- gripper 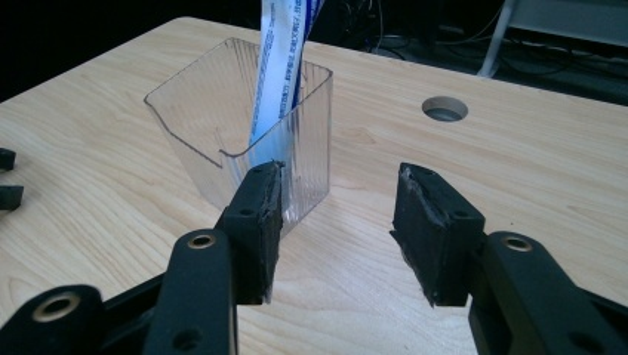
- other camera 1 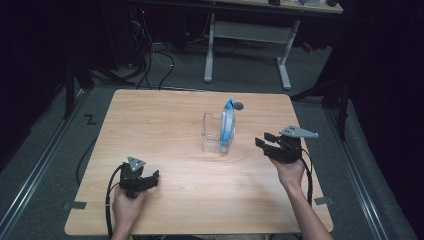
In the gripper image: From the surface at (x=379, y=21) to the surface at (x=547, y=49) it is 0.87 m.
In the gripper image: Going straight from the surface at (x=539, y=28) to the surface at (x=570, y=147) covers 1.33 m.
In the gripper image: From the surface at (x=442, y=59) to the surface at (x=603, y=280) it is 1.66 m.
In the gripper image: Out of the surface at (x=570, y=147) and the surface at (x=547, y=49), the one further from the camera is the surface at (x=547, y=49).
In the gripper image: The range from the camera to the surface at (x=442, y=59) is 1.66 m.
